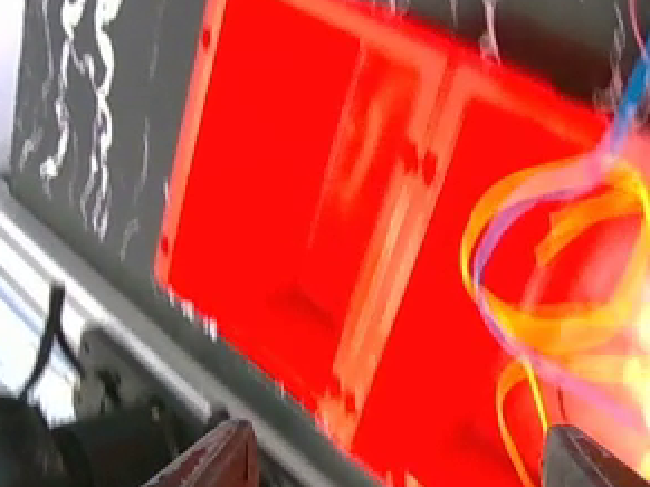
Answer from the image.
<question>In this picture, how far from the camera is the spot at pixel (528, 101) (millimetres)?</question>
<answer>I'd say 247 mm.</answer>
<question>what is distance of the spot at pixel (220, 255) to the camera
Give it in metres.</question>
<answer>Its depth is about 0.396 m.</answer>
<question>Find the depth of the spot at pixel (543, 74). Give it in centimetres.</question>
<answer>Depth: 32.9 cm.</answer>
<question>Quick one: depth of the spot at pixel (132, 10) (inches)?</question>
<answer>I'd say 20.7 in.</answer>
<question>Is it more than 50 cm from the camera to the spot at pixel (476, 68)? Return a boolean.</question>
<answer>False</answer>
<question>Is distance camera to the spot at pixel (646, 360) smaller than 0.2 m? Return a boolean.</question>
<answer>False</answer>
